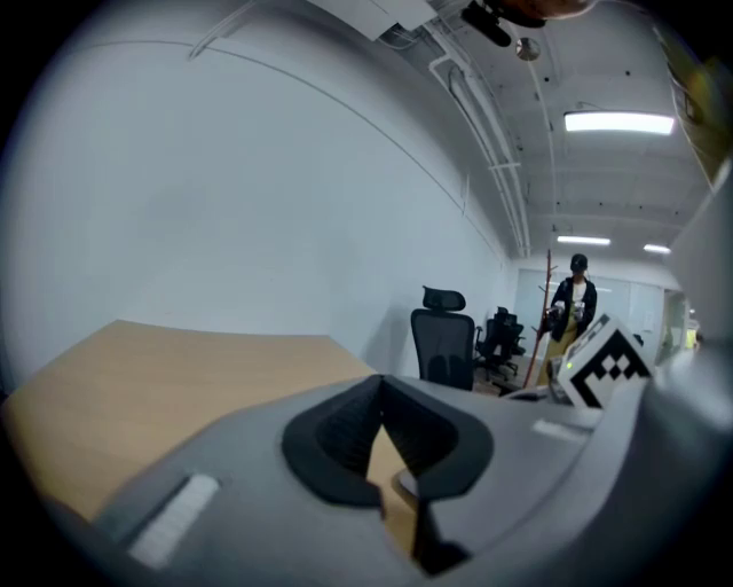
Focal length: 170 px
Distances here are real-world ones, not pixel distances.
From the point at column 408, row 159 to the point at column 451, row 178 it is 0.73 m.
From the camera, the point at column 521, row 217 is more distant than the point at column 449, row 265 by 0.54 m.
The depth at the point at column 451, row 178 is 1.53 m.
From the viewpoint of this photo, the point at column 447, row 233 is 1.52 m away.
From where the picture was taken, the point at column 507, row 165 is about 1.33 m away.
